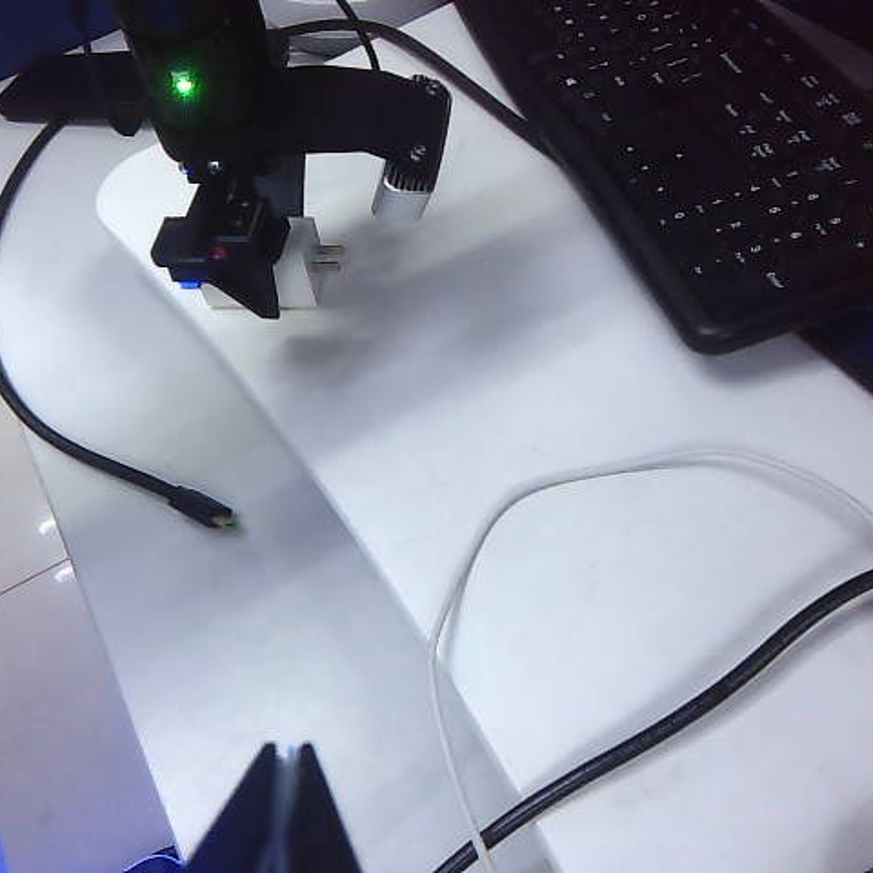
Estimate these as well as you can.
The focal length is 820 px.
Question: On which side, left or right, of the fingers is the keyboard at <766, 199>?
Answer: right

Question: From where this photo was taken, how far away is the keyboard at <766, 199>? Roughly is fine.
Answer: 41 centimetres

